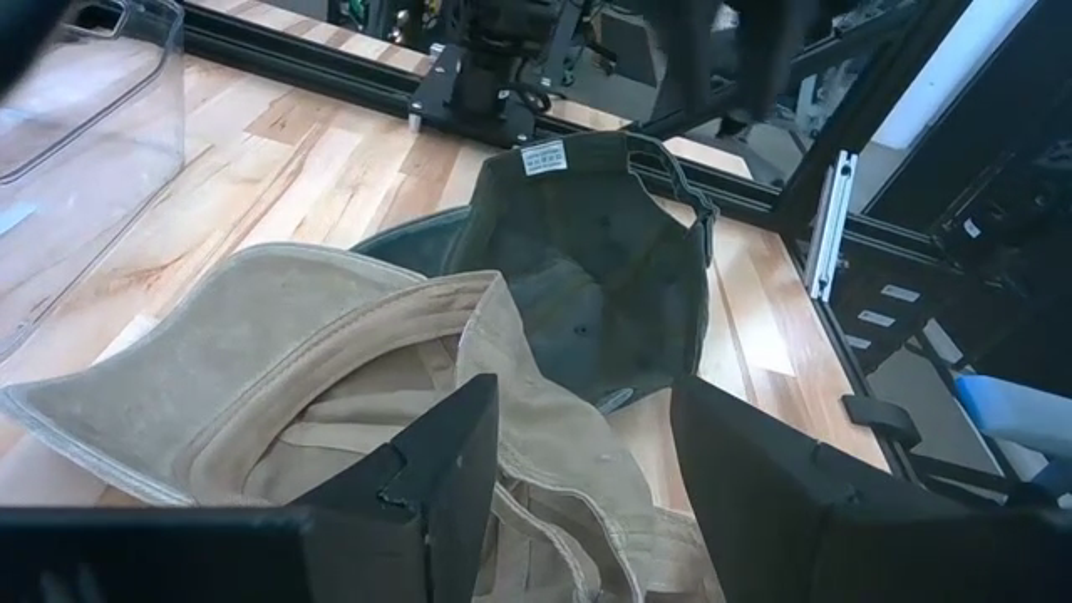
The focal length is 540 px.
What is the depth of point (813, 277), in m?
0.537
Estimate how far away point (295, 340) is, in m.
0.282
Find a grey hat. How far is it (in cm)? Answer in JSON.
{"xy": [563, 225], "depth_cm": 41.4}
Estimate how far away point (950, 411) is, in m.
1.955
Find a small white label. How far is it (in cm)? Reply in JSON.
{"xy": [545, 156], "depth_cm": 39.4}
